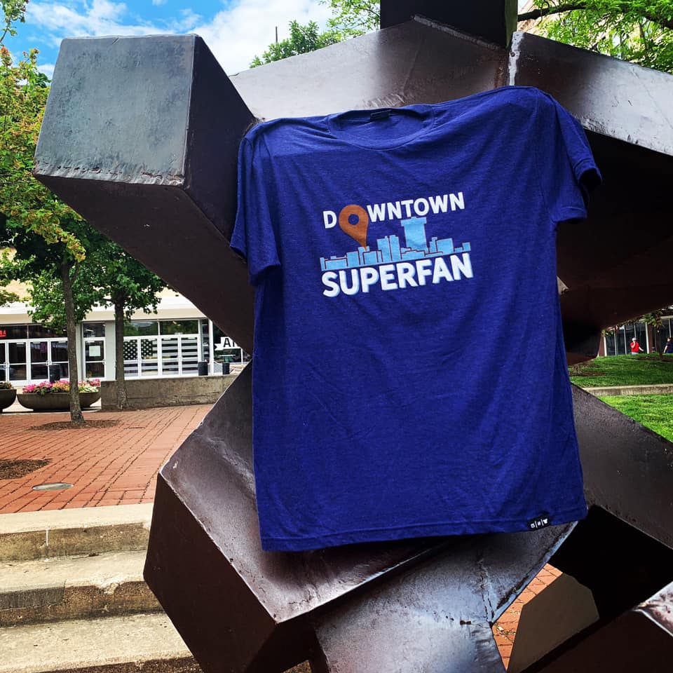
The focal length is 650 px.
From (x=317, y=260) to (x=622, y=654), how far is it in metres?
1.11

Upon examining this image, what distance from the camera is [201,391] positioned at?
17.2m

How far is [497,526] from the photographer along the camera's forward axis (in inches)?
62.0

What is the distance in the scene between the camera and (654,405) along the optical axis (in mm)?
10047

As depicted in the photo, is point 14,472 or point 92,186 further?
point 14,472

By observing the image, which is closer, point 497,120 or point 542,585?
point 497,120

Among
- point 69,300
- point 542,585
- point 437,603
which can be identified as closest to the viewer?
point 437,603

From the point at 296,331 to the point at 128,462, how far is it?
6841 millimetres

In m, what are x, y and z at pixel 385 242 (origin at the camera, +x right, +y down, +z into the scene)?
(0.13, -0.24, 1.69)

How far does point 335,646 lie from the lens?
156cm

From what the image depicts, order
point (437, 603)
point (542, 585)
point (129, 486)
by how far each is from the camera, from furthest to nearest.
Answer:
point (129, 486) → point (542, 585) → point (437, 603)

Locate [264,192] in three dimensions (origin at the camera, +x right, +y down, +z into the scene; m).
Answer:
(-0.19, -0.38, 1.71)

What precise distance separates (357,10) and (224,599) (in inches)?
539

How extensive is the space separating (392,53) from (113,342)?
82.9 ft

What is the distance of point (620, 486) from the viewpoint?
1.94 meters

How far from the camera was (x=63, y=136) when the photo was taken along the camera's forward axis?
5.41 ft

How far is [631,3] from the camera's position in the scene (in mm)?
7984

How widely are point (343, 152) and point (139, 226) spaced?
0.60 m

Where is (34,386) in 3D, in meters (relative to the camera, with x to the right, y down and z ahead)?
(-7.70, 1.28, 16.64)

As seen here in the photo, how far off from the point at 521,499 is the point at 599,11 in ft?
29.7

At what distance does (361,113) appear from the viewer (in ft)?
6.03

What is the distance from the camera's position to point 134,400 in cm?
1678

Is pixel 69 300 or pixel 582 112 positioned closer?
pixel 582 112
